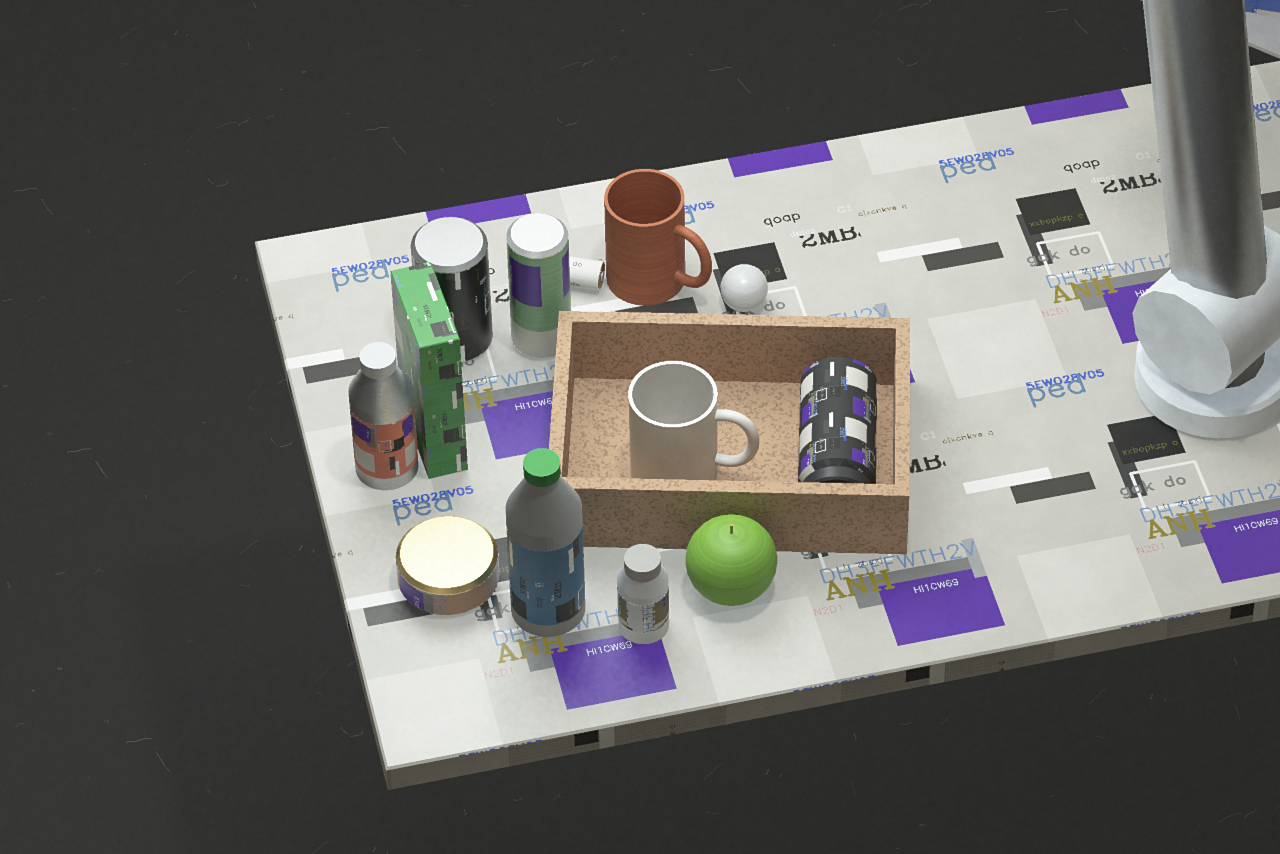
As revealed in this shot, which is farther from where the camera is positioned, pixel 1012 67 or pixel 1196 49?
pixel 1012 67

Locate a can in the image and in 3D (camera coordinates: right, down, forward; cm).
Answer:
(460, 277), at (-15.3, -12.7, 393.2)

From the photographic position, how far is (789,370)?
398.0cm

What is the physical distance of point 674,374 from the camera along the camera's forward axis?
12.754ft

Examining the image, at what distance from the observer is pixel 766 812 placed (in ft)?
14.627

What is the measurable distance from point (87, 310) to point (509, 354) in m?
1.009

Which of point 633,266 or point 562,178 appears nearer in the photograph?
point 633,266

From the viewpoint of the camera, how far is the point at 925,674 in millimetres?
3797

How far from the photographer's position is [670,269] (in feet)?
13.239

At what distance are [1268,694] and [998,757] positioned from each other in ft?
0.917

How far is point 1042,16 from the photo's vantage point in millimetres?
5192

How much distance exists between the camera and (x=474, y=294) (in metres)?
3.956

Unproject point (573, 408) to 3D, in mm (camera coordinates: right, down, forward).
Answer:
(-57, -16, 3975)

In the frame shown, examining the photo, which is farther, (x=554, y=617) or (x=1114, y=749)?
(x=1114, y=749)

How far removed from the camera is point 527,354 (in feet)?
13.167

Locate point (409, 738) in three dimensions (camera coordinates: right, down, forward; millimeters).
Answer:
(-187, 252, 3744)

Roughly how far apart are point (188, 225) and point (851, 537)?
1.356m

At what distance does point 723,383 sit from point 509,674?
0.364 meters
